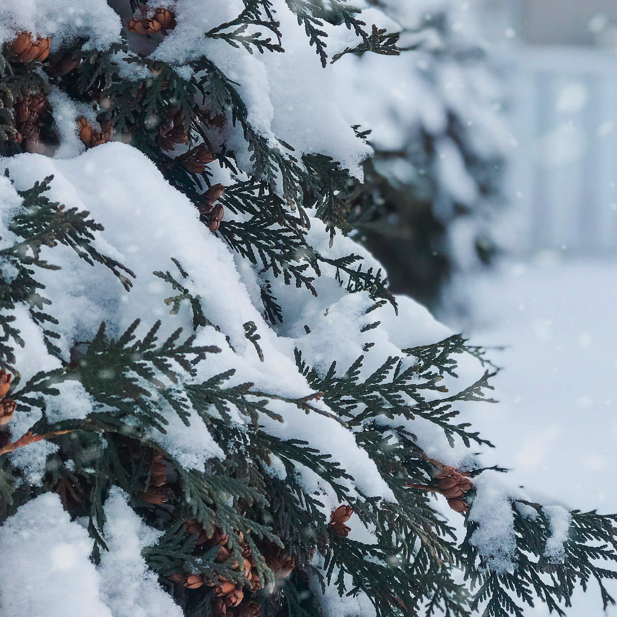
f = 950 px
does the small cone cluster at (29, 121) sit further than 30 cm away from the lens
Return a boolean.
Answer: True
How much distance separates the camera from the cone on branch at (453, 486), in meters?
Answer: Close to 0.398 m.
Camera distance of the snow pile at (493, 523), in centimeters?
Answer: Its depth is about 39.7 cm.
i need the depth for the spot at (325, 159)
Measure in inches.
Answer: Depth: 16.6 in.
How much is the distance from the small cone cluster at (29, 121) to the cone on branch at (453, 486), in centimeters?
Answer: Close to 22.5 cm.
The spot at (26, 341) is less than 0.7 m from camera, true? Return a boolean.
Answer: True
